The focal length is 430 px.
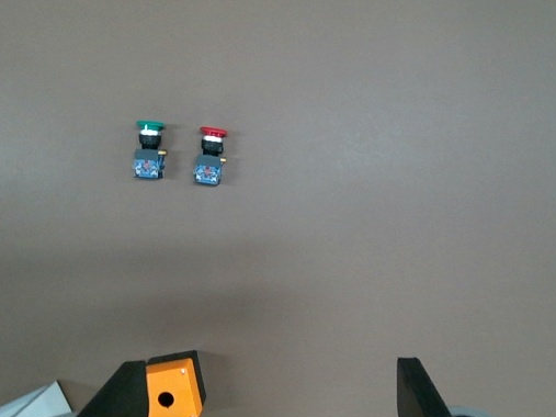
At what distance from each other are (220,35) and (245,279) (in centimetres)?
34.9

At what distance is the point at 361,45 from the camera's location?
597mm

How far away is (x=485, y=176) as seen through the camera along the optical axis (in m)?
0.601

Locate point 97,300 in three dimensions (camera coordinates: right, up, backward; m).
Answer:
(-0.265, -0.135, -0.635)

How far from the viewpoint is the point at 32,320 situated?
0.641 meters

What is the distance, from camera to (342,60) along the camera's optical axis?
1.966 ft

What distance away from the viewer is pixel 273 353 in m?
0.631

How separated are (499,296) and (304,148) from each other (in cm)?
36.4

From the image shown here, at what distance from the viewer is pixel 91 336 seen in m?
0.639

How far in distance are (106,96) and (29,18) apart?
0.152 meters

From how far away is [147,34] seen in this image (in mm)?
608

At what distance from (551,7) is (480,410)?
60.4 centimetres

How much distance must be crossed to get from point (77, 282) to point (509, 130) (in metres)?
0.668

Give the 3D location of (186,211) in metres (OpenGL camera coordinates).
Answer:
(-0.131, -0.004, -0.622)

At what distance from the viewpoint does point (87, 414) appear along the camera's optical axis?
0.389 feet

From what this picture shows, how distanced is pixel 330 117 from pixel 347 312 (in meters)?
0.285

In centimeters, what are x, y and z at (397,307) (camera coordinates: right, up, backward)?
(17.8, -14.7, -61.9)

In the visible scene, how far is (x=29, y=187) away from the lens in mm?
628
